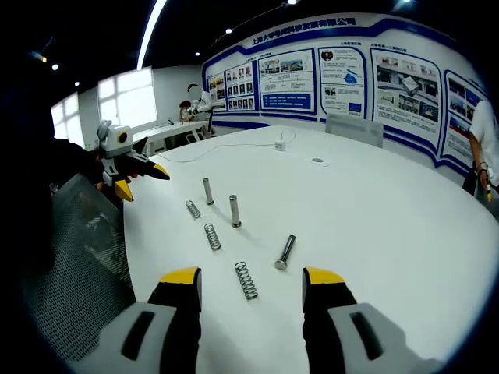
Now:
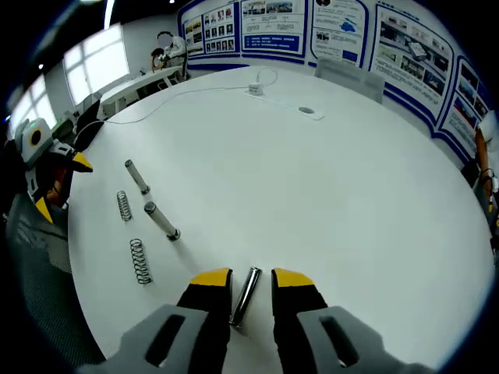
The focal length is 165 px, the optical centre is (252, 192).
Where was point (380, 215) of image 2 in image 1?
[371, 215]
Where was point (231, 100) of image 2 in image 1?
[262, 153]
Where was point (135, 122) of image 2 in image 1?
[186, 162]
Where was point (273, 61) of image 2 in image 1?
[289, 120]
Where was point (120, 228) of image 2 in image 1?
[191, 222]
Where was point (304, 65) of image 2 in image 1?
[316, 121]
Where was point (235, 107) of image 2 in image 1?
[267, 159]
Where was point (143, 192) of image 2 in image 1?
[209, 203]
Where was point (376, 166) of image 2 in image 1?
[369, 190]
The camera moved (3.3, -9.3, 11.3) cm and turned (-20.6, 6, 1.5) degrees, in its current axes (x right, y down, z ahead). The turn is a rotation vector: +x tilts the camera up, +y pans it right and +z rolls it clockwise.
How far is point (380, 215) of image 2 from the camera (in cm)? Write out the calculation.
Same point in image 1: (371, 215)
Lens distortion: too large to triangulate
Depth ≈ 17.9 cm
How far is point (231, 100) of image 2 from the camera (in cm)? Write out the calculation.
Same point in image 1: (262, 153)
Lens distortion: too large to triangulate
Depth ≈ 41.3 cm
